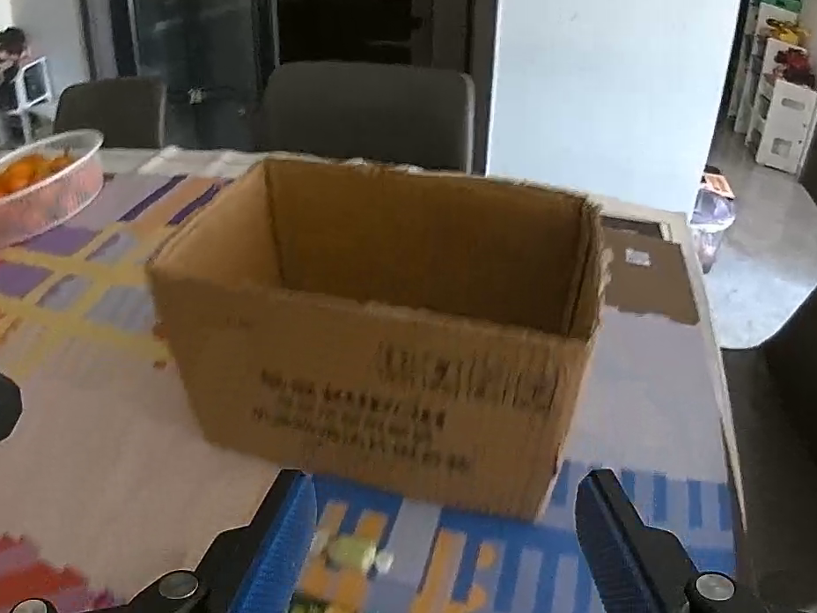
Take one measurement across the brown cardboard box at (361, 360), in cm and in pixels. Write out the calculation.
Real size ~ 19.6 cm
Opposite edges: (341, 474), (396, 168)
Size in the image = sqrt((396 - 341)**2 + (474 - 168)**2) = 311 px
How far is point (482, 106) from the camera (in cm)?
135.4
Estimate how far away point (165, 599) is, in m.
0.068
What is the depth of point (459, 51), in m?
1.415
